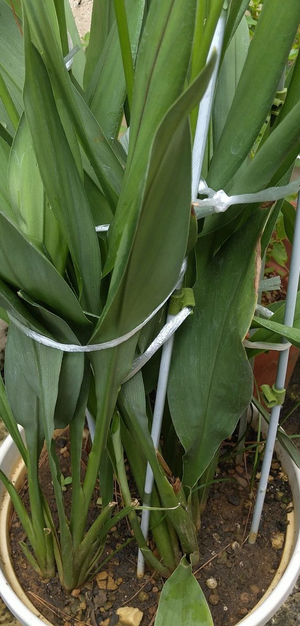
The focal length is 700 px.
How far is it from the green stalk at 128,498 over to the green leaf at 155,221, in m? roughly 0.435 m
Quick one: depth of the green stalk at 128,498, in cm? Its depth is about 87.5 cm.
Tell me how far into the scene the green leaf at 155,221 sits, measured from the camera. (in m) About 0.568 m.
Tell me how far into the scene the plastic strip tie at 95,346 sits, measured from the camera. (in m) Approximately 0.692 m.
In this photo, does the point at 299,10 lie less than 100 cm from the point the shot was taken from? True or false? True
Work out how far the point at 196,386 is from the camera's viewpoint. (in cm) About 81.8 cm.
